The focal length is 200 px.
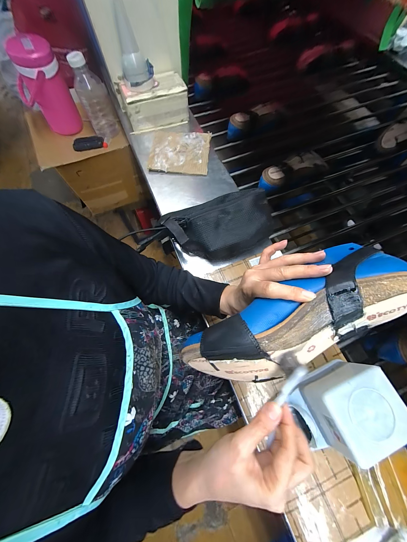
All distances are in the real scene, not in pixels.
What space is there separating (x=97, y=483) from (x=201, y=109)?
1.019 meters

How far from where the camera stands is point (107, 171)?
80.4cm

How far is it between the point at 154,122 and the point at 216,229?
1.635 ft

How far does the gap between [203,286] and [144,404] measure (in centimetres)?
18.5

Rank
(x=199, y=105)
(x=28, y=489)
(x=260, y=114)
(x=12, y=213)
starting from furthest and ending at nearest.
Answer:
(x=199, y=105) > (x=260, y=114) > (x=12, y=213) > (x=28, y=489)

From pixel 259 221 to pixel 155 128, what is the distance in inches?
20.55

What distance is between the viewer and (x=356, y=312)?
0.187 metres

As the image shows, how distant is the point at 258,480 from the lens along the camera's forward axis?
18.3 centimetres

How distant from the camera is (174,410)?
0.398m

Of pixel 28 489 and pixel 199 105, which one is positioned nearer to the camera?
pixel 28 489

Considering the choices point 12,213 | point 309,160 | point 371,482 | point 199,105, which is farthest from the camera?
point 199,105

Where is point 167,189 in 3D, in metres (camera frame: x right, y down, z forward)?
(-0.105, -0.234, 0.567)

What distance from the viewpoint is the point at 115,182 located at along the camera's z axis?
33.69 inches

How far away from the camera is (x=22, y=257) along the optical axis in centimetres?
16.3

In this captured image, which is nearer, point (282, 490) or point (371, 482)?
point (282, 490)

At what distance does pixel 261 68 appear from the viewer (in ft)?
3.004

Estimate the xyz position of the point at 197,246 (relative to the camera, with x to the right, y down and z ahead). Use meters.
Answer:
(-0.014, -0.057, 0.450)

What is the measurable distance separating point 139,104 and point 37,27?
533 millimetres

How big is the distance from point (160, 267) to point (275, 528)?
4.336 ft

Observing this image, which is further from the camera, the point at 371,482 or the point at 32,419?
the point at 371,482

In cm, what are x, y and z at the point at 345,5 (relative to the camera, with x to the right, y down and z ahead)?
(57.8, -108.0, 79.8)

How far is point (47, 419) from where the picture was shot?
0.485 ft

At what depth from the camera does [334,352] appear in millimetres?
404
